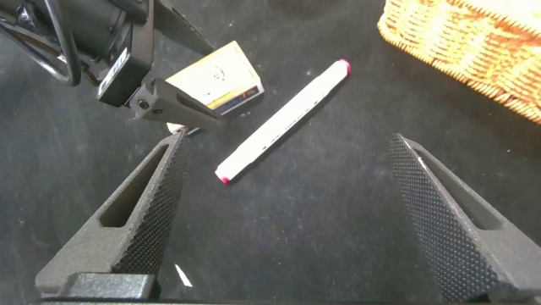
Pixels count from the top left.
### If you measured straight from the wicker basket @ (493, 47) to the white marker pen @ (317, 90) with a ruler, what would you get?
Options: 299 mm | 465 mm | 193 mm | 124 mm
124 mm

